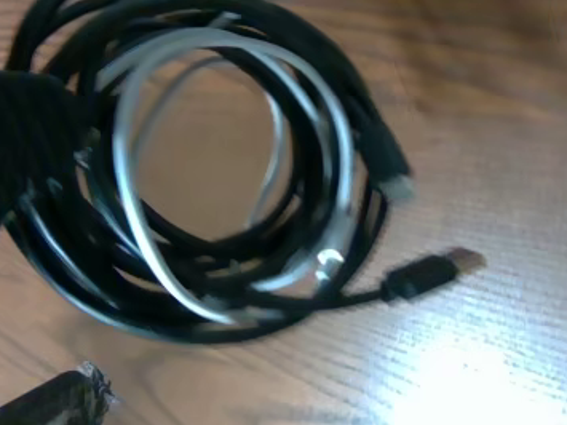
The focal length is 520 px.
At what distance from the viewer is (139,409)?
0.417m

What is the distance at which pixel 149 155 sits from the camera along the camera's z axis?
1.293 feet

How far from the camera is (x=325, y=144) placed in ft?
0.554

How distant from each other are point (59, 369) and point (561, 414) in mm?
412

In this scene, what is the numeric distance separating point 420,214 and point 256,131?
122mm

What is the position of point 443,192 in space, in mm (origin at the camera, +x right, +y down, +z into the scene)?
(84, -10, 267)

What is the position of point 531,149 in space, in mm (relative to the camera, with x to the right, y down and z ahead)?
(120, -31, 240)

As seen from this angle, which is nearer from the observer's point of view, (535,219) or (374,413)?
(535,219)

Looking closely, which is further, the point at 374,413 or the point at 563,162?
the point at 374,413

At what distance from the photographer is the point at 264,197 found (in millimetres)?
333

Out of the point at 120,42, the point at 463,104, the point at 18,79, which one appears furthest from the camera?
the point at 463,104

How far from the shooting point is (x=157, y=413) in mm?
406

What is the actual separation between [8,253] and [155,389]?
0.703 feet

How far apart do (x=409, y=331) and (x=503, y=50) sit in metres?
0.155

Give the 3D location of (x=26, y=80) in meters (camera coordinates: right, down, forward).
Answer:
(-0.051, -0.026, 0.110)

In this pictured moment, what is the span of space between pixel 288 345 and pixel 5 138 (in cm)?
25.1

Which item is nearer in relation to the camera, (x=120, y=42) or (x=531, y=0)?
(x=120, y=42)

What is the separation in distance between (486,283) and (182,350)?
0.229 m

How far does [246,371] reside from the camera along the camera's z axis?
351mm

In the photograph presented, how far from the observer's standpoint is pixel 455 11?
10.16 inches

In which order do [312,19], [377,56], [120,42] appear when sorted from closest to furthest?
1. [120,42]
2. [377,56]
3. [312,19]

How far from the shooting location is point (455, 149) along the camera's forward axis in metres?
0.261

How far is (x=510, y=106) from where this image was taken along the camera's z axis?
0.245 metres
